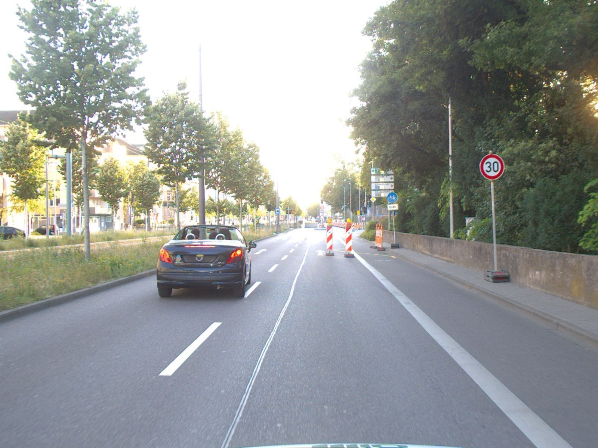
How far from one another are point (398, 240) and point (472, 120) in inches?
651

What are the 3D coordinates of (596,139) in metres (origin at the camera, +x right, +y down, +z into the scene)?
(5.40, -1.46, 10.70)

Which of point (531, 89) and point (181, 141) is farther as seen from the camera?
point (181, 141)

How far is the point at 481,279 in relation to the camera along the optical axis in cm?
1460

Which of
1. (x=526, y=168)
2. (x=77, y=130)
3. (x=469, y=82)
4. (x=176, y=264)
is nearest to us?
(x=176, y=264)

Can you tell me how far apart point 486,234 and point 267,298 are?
8671 millimetres

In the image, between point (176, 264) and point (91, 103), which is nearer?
point (176, 264)

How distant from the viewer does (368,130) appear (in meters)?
29.3

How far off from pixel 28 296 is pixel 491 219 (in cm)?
1235

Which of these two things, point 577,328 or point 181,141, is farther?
point 181,141

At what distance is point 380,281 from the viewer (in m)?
15.2

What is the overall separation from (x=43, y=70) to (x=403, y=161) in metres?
17.2

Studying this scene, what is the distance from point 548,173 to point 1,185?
2682 inches

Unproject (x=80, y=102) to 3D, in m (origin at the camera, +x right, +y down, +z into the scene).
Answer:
(-5.37, -2.85, 15.15)

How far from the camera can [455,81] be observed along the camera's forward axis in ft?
62.6

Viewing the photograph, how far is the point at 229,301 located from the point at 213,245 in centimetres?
104

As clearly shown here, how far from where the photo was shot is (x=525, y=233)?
49.9 feet

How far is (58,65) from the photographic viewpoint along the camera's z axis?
595 inches

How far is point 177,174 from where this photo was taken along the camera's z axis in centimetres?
2600

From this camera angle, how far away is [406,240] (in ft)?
105

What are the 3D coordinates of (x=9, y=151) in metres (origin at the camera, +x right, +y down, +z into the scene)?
(-16.40, -3.91, 34.98)

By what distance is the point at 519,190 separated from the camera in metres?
16.1

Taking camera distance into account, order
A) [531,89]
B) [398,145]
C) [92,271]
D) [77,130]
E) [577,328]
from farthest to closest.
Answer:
[398,145]
[531,89]
[77,130]
[92,271]
[577,328]
